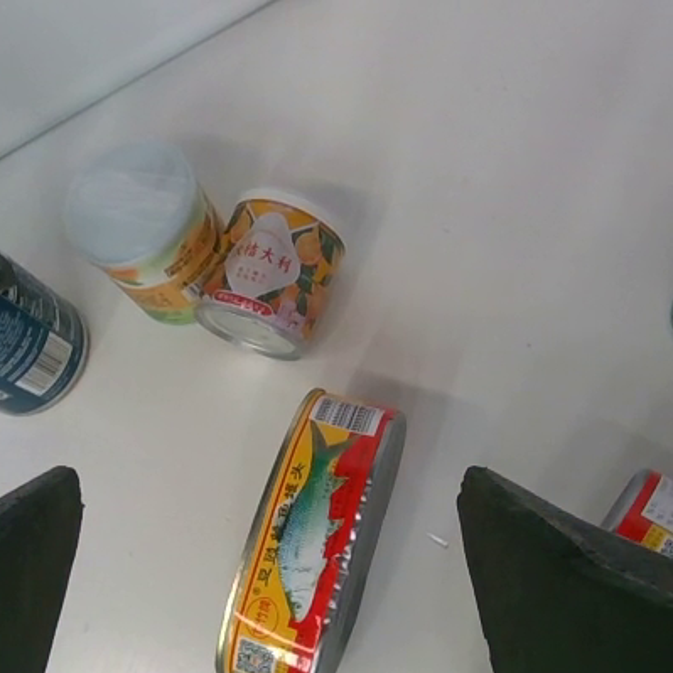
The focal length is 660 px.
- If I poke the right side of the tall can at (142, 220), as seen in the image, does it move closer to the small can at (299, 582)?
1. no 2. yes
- 1.
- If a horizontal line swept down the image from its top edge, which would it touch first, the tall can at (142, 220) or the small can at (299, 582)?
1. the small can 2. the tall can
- 2.
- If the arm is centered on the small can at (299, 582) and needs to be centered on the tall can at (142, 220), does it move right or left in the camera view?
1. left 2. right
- 1.
